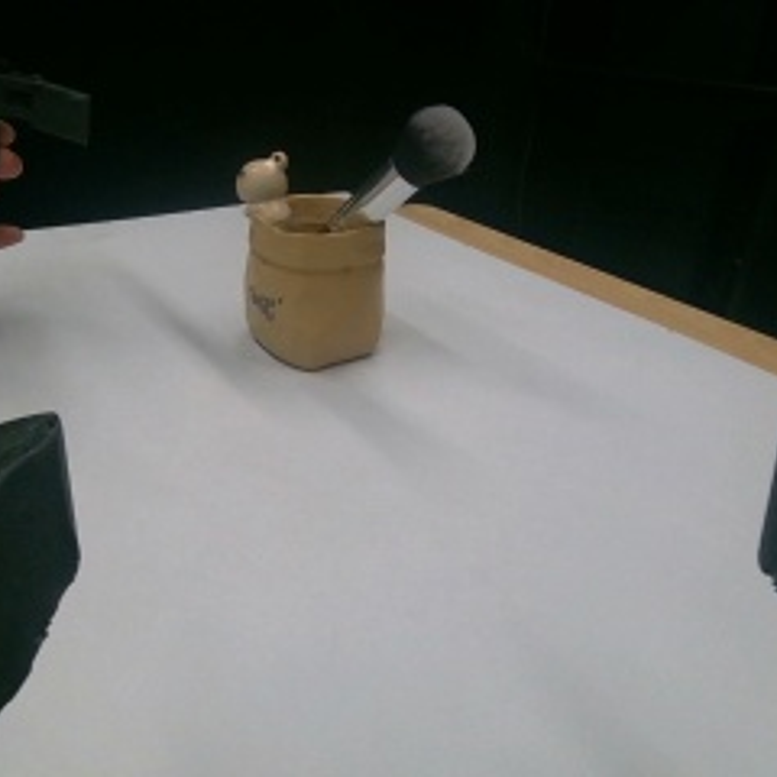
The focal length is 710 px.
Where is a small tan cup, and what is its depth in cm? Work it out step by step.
Location: (315, 270)
Opposite edges: (247, 283), (383, 283)
Span in the image = 383 - 247 = 136 px
True span ≈ 7.4 cm
Distance = focal length · true span / span in the image = 710 · 7.4 / 136 = 38.6 cm
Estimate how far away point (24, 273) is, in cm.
49.7
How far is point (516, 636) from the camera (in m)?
0.230
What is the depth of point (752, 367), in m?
0.410
